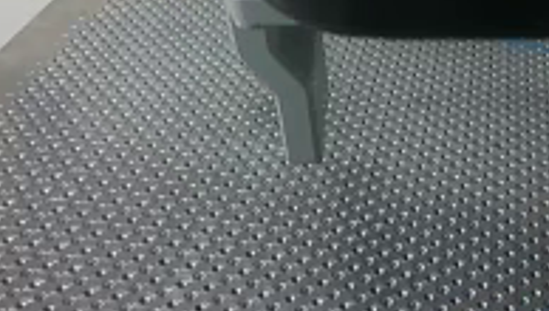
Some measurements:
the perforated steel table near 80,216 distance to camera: 0.714 metres.
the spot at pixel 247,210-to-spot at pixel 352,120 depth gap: 0.108 metres.
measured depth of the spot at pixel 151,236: 0.693 metres.
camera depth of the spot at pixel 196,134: 0.803 metres.
